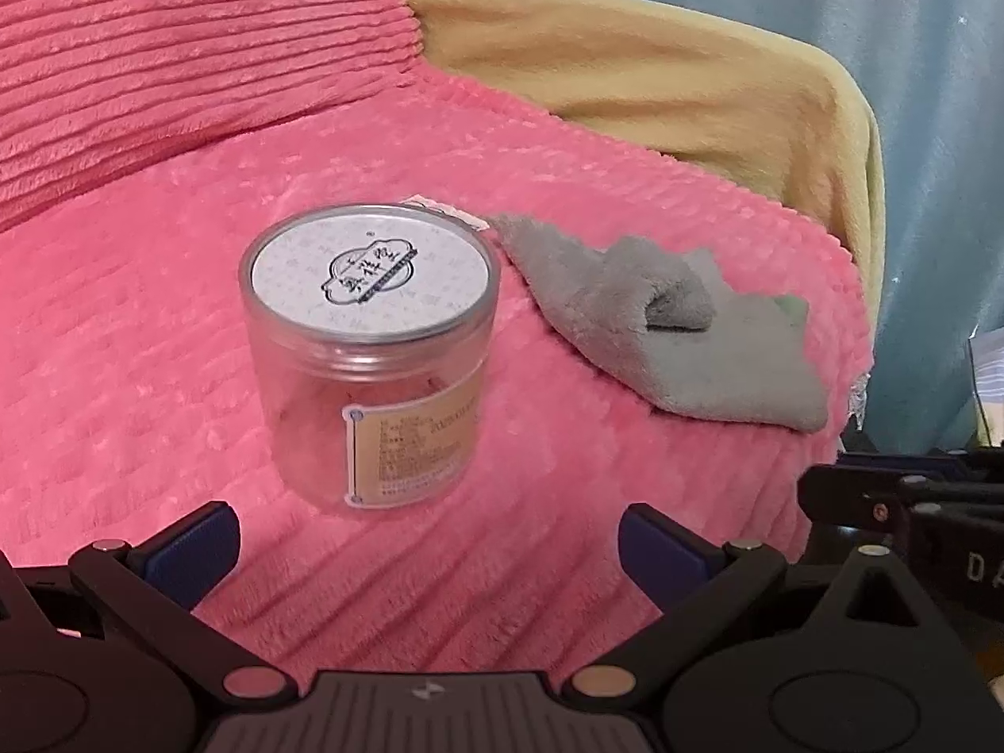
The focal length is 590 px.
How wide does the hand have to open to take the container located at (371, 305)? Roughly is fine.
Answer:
7 cm
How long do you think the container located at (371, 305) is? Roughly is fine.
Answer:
11 cm
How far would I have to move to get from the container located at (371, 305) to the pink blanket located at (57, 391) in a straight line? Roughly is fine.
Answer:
18 cm
